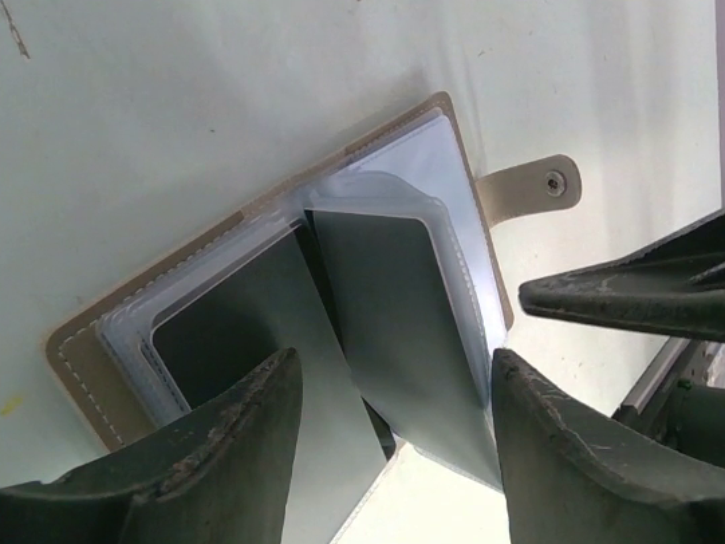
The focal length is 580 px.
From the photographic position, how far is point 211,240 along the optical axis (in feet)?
0.498

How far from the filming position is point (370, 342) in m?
0.162

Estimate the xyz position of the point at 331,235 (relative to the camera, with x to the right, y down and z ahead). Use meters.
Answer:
(-0.008, -0.010, 0.156)

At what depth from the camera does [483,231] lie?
0.228 meters

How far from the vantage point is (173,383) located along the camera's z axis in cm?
13.2

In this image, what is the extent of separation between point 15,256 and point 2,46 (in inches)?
1.62

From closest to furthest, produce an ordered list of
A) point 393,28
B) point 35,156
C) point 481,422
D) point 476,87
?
1. point 35,156
2. point 481,422
3. point 393,28
4. point 476,87

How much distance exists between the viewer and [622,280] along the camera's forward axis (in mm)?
135

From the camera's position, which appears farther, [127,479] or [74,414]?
[74,414]

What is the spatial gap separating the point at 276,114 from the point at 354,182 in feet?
0.095

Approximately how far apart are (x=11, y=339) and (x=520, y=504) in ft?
0.347

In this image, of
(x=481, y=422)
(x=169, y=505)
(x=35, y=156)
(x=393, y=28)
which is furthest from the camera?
(x=393, y=28)

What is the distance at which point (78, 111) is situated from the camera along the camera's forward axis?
0.422 ft

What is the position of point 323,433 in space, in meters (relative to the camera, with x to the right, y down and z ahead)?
(-0.011, 0.046, 0.164)

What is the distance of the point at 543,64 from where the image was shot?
28.4 centimetres

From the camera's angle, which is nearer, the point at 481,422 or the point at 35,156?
the point at 35,156

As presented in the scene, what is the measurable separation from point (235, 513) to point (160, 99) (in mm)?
99

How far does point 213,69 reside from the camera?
5.99 inches

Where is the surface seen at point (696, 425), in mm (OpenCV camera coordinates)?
(251, 115, 409)

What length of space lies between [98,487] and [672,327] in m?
0.112

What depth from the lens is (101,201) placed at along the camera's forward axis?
0.434 ft

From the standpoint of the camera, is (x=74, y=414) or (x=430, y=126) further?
(x=430, y=126)
